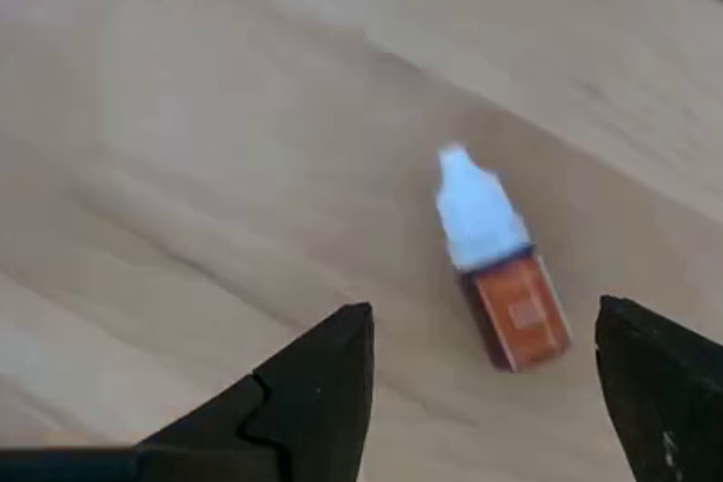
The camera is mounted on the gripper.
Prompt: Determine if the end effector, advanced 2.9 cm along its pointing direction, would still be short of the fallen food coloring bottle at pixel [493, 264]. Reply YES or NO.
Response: NO

